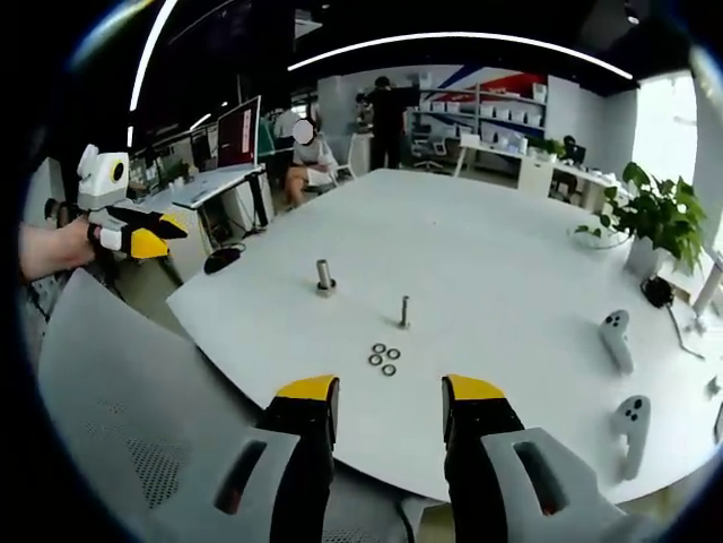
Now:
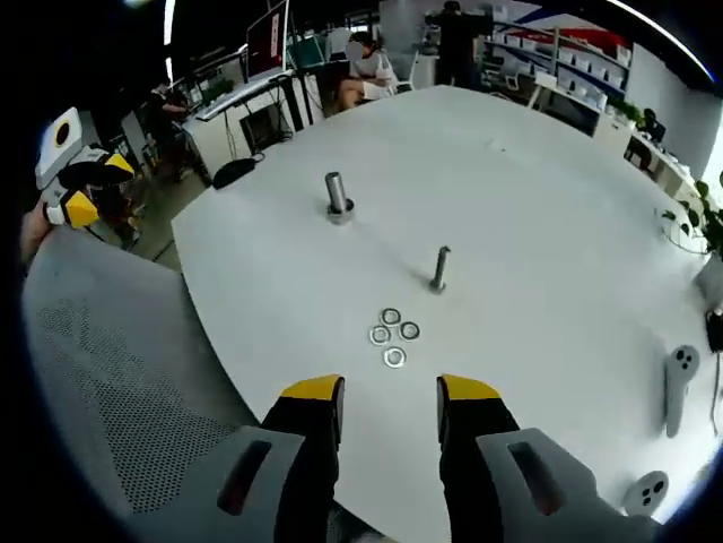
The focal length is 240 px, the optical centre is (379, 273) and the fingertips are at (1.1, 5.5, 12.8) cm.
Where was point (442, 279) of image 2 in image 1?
[407, 320]
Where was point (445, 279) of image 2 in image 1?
[409, 320]
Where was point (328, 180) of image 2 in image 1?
[318, 266]
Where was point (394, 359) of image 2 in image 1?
[389, 371]
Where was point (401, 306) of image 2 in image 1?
[384, 340]
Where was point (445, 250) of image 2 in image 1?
[406, 298]
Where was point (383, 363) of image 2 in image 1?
[382, 375]
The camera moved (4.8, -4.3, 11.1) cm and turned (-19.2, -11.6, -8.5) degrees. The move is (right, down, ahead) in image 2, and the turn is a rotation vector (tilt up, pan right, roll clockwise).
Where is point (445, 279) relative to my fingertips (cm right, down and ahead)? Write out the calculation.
In image 1: (409, 320)
Lens distortion: small
Corrected for the turn = (409, 320) rotated by (19.2, 11.6, 8.5) degrees = (458, 247)
Parallax in y = 247 − 279 = -32 px
Pixels from centre = 247 − 273 = -26 px
Depth = (focal length × move down − pixels from centre × move ahead) ÷ parallax = (240 × (-4.3) − (-26) × 11.1) ÷ (-32) = (-1032 − (-288.6)) ÷ (-32) = -743.4 ÷ (-32) = 23.2 cm
Right of the camera = (x − centre x) × depth ÷ focal length = (445 − 379) × 23.2 ÷ 240 = 6.4 cm
Down from the camera = (y − centre y) × depth ÷ focal length = (279 − 273) × 23.2 ÷ 240 = 0.6 cm
From the fingertips = (right, down, depth) − fingertips = (6.4, 0.6, 23.2) − (1.1, 5.5, 12.8) = (5.3, -4.9, 10.4) cm
Would closing now pinch that exact spot? no
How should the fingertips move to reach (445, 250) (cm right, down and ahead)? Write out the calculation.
In image 1: (406, 298)
Lens distortion: small
Corrected for the turn = (406, 298) rotated by (19.2, 11.6, 8.5) degrees = (460, 224)
Parallax in y = 224 − 250 = -26 px
Pixels from centre = 224 − 273 = -49 px
Depth = (focal length × move down − pixels from centre × move ahead) ÷ parallax = (240 × (-4.3) − (-49) × 11.1) ÷ (-26) = (-1032 − (-543.9)) ÷ (-26) = -488.1 ÷ (-26) = 18.8 cm
Right of the camera ≈ 5.3 cm
Down from the camera ≈ -1.9 cm
From the fingertips = (right, down, depth) − fingertips = (5.3, -1.9, 18.8) − (1.1, 5.5, 12.8) = (4.2, -7.4, 6.0) cm
Would closing now pinch that exact spot? no
